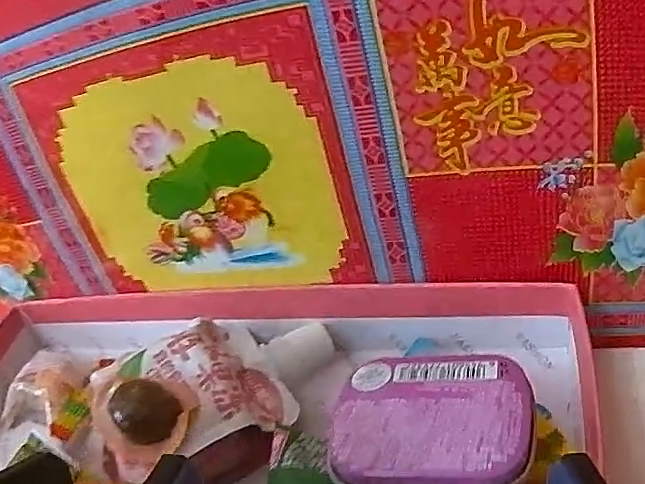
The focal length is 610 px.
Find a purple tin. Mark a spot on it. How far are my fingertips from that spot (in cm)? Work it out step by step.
Where the fingertips would meet: at (384, 470), depth ≈ 12.9 cm
Purple tin: at (424, 432), depth ≈ 16.4 cm
Ahead = object depth - fingertip depth = 16.4 - 12.9 = 3.5 cm
Right of the fingertips ≈ 1.1 cm
Down from the fingertips ≈ -0.1 cm
Straight-line distance = √(ahead² + right² + down²) = √(3.5² + 1.1² + (-0.1)²) = 3.7 cm
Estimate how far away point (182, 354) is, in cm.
23.0
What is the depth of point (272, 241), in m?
0.234
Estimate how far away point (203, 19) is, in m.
0.174
